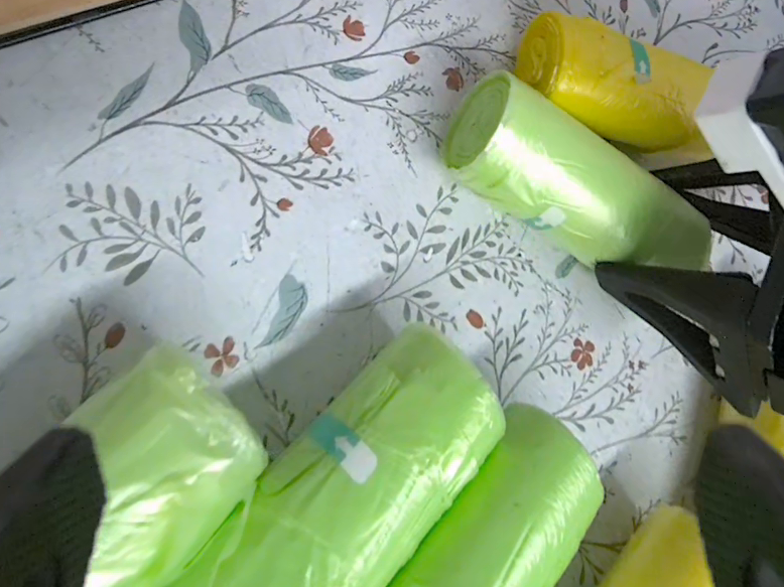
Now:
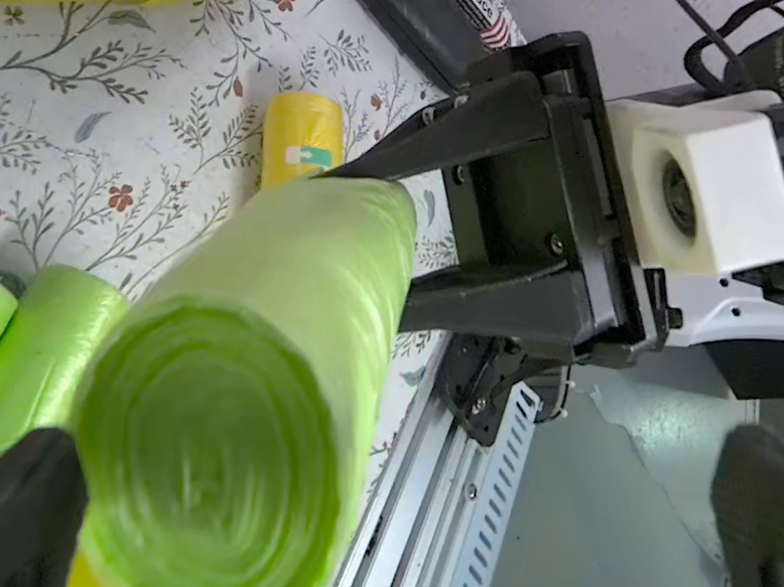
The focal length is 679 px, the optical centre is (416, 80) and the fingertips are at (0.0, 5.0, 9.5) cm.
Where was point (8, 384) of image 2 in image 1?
[479, 526]
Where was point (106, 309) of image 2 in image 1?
[582, 484]
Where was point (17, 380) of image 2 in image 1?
[488, 526]
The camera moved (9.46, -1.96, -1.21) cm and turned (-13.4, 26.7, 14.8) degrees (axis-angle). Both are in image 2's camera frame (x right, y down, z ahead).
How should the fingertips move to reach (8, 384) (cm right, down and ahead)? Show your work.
Same point in image 1: (479, 526)
Lens distortion: small
Without the rotation = (479, 526) rotated by (13.4, -26.7, -14.8) degrees = (251, 347)
Shift in x = 251 - 8 = 243 px
Pixels from centre = 251 - 416 = -165 px
Depth = (focal length · move right - pixels from centre · move ahead) / shift = (679 · 9.46 - (-165) · (-1.21)) / 243 = (6423.34 - 199.65) / 243 = 6223.69 / 243 = 25.6 cm
Right of the camera ≈ -15.3 cm
Down from the camera ≈ 10.8 cm
From the fingertips = (right, down, depth) - fingertips = (-15.3, 10.8, 25.6) - (0.0, 5.0, 9.5) = (-15.3, 5.8, 16.1) cm
Would closing now pinch that exact spot? no
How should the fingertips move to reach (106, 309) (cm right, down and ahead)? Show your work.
Same point in image 1: (582, 484)
Lens distortion: small
Without the rotation = (582, 484) rotated by (13.4, -26.7, -14.8) degrees = (329, 274)
Shift in x = 329 - 106 = 223 px
Pixels from centre = 329 - 416 = -87 px
Depth = (focal length · move right - pixels from centre · move ahead) / shift = (679 · 9.46 - (-87) · (-1.21)) / 223 = (6423.34 - 105.27) / 223 = 6318.07 / 223 = 28.3 cm
Right of the camera ≈ -12.9 cm
Down from the camera ≈ 9.0 cm
From the fingertips = (right, down, depth) - fingertips = (-12.9, 9.0, 28.3) - (0.0, 5.0, 9.5) = (-12.9, 4.0, 18.8) cm
Would closing now pinch that exact spot? no
